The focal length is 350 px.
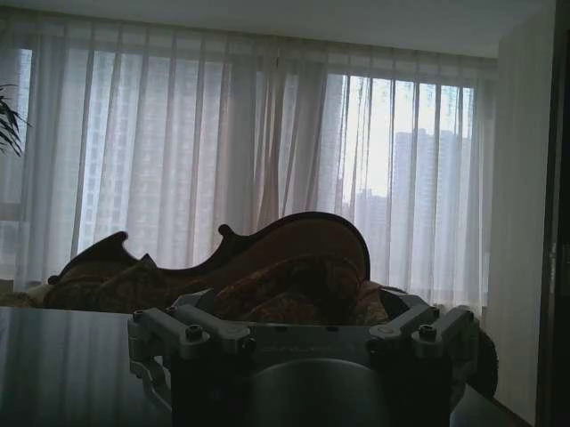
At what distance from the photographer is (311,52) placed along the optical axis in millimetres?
2515

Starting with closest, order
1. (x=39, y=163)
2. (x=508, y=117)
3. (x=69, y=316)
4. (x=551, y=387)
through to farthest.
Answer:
(x=69, y=316) < (x=551, y=387) < (x=508, y=117) < (x=39, y=163)

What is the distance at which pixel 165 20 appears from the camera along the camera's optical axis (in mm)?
2260

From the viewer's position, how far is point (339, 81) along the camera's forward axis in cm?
252.2

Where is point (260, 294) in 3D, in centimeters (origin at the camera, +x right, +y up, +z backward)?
(-8.8, -35.5, -157.5)

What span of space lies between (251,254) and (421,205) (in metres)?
1.372

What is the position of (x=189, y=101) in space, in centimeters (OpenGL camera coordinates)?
(-63.7, 80.7, -243.7)

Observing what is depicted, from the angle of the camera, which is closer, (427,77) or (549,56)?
(549,56)

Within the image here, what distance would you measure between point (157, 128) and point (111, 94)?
39.0 centimetres

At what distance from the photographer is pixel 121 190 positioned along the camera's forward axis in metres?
2.395

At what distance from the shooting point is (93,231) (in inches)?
93.60

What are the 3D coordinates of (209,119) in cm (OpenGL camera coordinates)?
(-49.3, 68.2, -244.2)

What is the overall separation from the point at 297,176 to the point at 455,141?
118.9 cm

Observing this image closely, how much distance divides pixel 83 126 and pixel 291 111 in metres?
1.451

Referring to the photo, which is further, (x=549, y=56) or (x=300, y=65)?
(x=300, y=65)

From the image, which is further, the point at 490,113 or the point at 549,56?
the point at 490,113

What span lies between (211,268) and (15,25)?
87.23 inches

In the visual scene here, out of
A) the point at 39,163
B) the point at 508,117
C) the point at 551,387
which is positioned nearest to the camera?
the point at 551,387

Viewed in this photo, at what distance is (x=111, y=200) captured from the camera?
7.839ft

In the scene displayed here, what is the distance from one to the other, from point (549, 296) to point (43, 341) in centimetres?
190.6

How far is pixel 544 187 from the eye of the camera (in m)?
1.647

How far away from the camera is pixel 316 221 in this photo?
1860 mm

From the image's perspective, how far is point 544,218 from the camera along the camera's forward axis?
163.5 centimetres
